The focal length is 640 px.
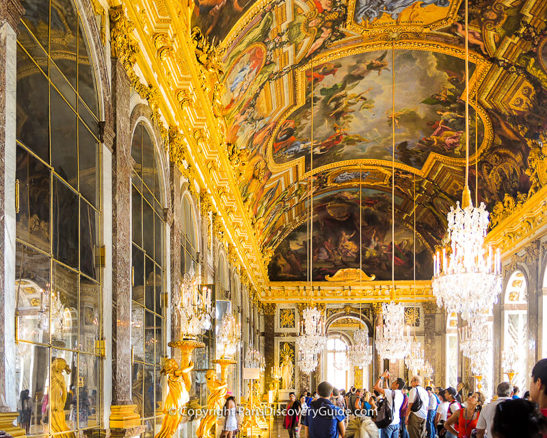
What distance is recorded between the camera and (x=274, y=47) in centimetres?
1498

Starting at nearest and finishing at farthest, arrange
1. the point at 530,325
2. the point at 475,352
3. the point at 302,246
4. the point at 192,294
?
the point at 192,294, the point at 475,352, the point at 530,325, the point at 302,246

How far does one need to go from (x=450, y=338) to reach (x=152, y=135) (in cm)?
2719

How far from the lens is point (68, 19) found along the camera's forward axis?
579 centimetres

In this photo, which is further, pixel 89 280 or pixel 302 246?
pixel 302 246

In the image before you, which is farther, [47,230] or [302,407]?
[302,407]

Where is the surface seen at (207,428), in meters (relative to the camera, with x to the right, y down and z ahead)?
(-1.01, 3.19, 9.74)

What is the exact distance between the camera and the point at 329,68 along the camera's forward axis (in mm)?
17656

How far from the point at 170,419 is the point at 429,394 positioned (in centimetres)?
916

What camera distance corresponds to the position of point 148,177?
9289mm

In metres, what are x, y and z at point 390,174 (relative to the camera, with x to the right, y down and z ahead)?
(5.03, -1.90, 27.52)

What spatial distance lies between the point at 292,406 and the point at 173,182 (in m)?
11.3

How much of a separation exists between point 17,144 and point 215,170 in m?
10.6

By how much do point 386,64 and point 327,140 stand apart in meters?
5.22

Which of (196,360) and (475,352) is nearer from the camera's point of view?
(196,360)

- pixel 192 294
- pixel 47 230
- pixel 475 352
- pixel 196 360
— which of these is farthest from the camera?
pixel 475 352

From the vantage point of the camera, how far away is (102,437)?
6.49 m

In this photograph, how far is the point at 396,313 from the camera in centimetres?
1722

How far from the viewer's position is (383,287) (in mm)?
34031

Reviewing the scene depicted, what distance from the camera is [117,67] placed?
7375 mm

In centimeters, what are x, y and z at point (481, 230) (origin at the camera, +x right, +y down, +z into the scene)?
(321, 19, 988)

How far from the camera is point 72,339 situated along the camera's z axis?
5602 mm

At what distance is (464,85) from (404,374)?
18.8m
